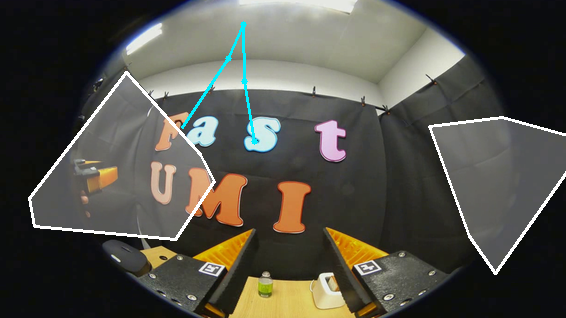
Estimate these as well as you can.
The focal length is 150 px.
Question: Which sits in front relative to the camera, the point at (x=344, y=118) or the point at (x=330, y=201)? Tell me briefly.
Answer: The point at (x=330, y=201) is nearer the lens.

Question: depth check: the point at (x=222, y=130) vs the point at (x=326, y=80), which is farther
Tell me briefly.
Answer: I'd go with the point at (x=326, y=80).

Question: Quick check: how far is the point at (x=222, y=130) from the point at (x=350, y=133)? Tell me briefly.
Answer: Just about 79.8 cm.

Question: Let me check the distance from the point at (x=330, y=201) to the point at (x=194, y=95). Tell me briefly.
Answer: About 124.8 cm, straight-line.

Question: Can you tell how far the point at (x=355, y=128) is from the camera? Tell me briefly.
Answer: It's roughly 89.6 cm from the lens.

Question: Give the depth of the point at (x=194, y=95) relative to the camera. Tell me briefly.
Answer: Depth: 88.8 cm.

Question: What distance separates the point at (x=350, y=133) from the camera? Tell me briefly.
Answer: About 87.8 cm.

